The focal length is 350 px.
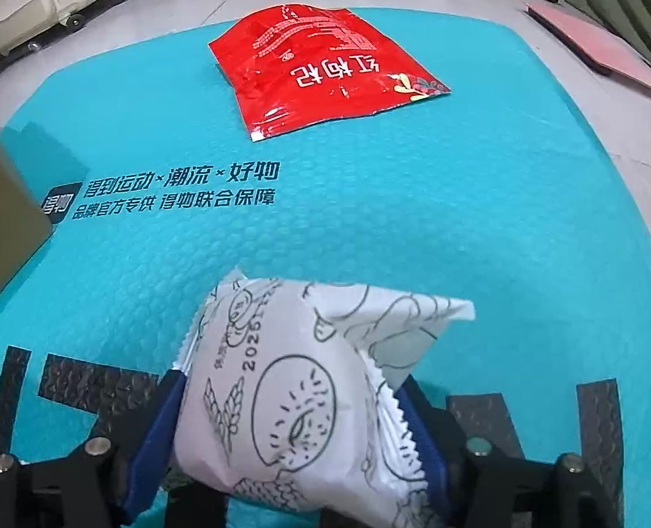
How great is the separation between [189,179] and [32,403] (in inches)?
5.89

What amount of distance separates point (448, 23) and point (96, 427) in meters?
0.426

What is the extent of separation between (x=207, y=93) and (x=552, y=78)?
29.0 cm

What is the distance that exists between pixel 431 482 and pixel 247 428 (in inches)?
1.79

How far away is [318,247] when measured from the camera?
0.156 meters

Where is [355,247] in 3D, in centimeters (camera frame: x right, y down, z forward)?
(1.3, -0.7, 15.5)

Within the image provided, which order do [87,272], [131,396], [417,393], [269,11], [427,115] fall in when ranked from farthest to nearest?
[269,11] → [427,115] → [87,272] → [131,396] → [417,393]

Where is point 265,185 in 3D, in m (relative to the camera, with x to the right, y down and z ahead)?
(-0.031, -0.041, 0.179)

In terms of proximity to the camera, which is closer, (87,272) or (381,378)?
(381,378)

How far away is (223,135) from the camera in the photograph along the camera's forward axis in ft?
0.685

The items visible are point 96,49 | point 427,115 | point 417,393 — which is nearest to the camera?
point 417,393

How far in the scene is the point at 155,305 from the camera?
0.144m

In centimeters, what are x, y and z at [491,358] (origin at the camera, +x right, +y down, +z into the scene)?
(6.6, 3.6, 12.4)

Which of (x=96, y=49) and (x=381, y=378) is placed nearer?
(x=381, y=378)

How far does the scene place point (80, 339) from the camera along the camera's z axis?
5.33 inches

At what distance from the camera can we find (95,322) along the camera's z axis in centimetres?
14.0

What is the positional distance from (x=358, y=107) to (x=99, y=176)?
0.179m

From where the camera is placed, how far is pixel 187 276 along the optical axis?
0.496 ft

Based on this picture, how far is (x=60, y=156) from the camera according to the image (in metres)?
0.225

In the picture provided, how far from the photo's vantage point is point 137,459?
6.2cm

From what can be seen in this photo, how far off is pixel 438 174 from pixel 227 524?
185 millimetres

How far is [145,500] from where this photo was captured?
6.0cm

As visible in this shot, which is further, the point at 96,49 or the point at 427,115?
the point at 96,49
